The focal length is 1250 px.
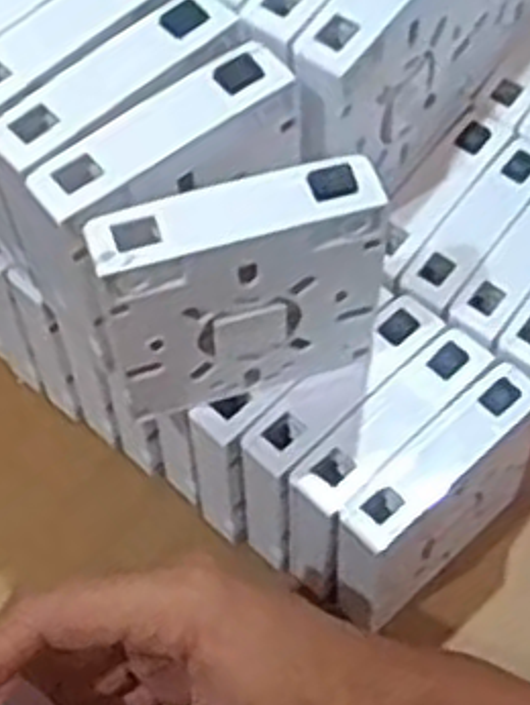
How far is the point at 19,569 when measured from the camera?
492 millimetres

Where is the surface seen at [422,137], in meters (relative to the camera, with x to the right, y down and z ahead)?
(0.059, -0.079, 0.477)

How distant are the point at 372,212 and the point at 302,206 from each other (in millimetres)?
20

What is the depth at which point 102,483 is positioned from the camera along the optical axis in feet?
1.675

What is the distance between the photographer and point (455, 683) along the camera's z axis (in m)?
0.369

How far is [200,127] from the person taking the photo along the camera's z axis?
0.381 m

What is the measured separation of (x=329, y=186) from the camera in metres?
0.369

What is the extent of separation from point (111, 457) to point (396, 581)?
133 mm

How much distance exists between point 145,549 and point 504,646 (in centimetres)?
14.7

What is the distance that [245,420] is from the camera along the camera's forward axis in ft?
1.403

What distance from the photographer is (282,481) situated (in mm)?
420

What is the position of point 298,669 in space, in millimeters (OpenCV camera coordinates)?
(9, 91, 352)

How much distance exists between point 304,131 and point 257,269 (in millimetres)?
56

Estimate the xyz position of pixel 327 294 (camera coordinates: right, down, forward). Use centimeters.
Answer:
(2.0, -1.8, 40.0)

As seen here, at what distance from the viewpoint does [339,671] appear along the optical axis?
356mm

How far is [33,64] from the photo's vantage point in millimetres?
391
